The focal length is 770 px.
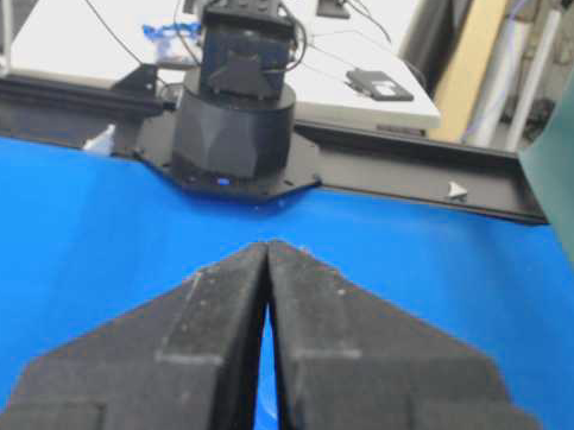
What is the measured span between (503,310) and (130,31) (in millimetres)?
776

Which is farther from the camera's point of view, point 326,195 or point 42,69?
point 42,69

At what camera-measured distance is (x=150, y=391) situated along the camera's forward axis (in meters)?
0.079

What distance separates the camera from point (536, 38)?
253.1 centimetres

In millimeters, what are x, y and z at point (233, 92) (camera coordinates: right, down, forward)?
(-52, -120, 755)

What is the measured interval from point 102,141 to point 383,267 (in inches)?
13.31

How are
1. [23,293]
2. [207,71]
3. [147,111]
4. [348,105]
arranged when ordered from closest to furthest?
[23,293], [207,71], [147,111], [348,105]

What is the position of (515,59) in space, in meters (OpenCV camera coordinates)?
(0.721, -0.490, 2.469)

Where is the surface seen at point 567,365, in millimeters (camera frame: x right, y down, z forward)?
(231, 124, 636)

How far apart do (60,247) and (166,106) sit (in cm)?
32.5

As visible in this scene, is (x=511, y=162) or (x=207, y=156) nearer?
(x=207, y=156)

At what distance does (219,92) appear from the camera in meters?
0.758

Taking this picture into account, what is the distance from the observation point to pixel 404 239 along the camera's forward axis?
2.539 ft

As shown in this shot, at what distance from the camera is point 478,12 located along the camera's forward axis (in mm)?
2172

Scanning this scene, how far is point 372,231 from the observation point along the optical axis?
777 mm

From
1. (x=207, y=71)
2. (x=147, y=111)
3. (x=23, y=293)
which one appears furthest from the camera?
(x=147, y=111)

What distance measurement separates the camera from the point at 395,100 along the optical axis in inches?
45.26

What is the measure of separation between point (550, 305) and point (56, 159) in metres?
0.507

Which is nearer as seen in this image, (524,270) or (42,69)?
(524,270)

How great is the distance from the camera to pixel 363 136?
3.142ft

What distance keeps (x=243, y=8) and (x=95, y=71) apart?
15.62 inches

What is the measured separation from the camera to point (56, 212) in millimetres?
709

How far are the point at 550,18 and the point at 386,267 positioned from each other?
1.936 metres
